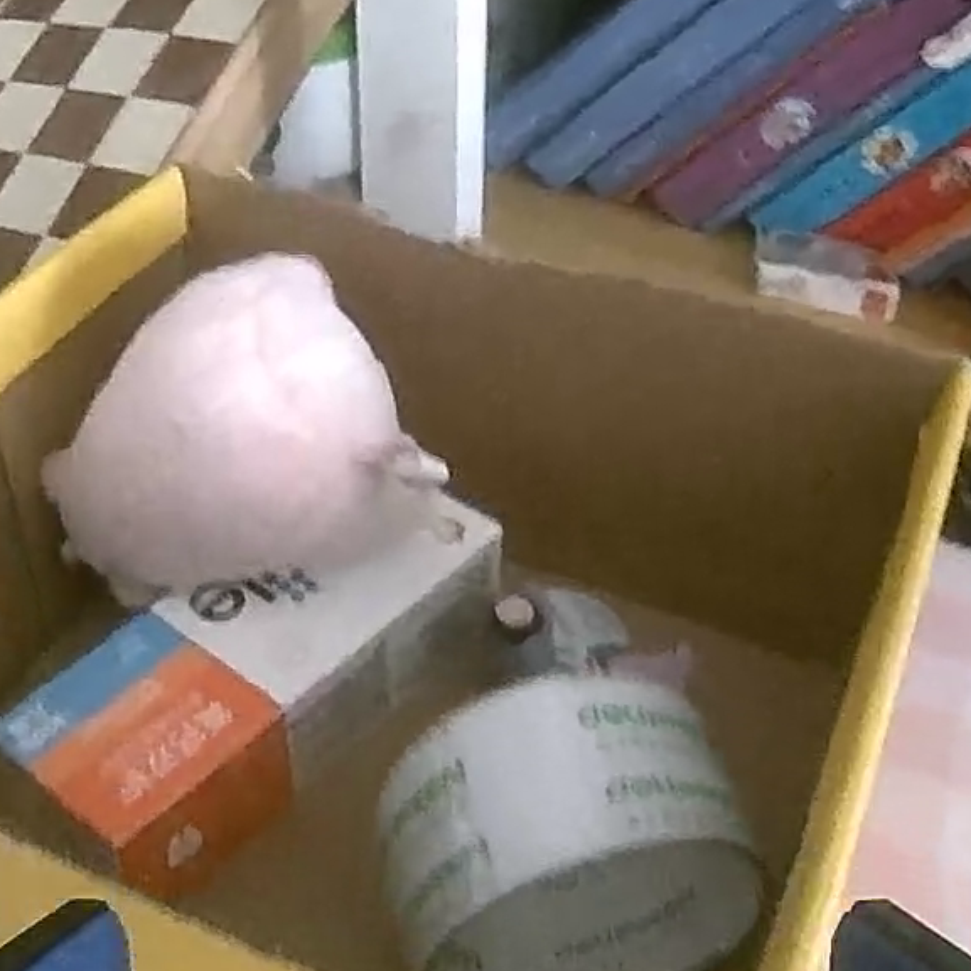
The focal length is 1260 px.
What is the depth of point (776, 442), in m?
0.33
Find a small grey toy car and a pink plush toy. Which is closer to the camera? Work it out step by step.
Small grey toy car: at (541, 626), depth ~ 33.0 cm
Pink plush toy: at (238, 422), depth ~ 28.7 cm
Comparison: 28.7 < 33.0
Closer: pink plush toy
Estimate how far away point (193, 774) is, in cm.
29.6
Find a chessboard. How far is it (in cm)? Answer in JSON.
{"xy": [78, 53], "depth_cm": 42.8}
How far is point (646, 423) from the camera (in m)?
0.34
